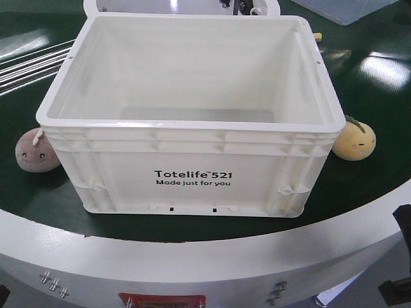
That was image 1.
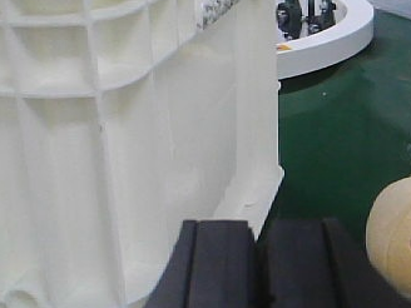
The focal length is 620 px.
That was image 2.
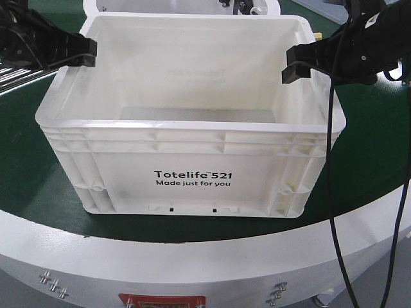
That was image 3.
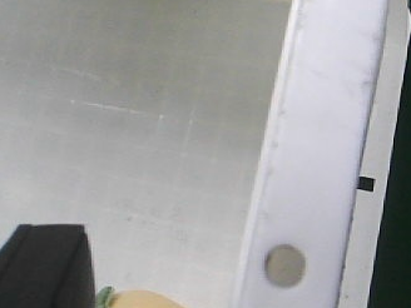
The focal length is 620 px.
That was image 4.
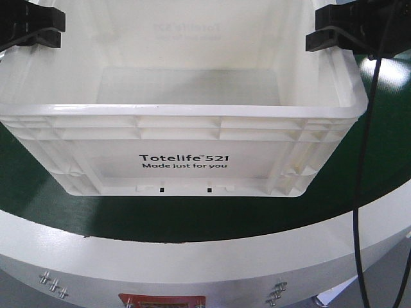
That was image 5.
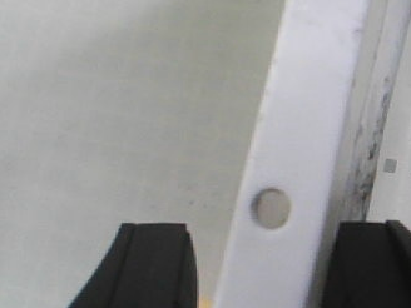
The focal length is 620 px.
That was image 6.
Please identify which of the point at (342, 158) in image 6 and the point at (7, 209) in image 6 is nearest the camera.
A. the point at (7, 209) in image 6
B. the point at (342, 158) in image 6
B.
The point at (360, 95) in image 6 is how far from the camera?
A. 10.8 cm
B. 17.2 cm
A.
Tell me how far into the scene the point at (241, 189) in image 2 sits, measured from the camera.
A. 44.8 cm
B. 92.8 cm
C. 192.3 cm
A.
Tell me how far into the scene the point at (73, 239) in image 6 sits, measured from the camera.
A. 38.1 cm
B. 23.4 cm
A.
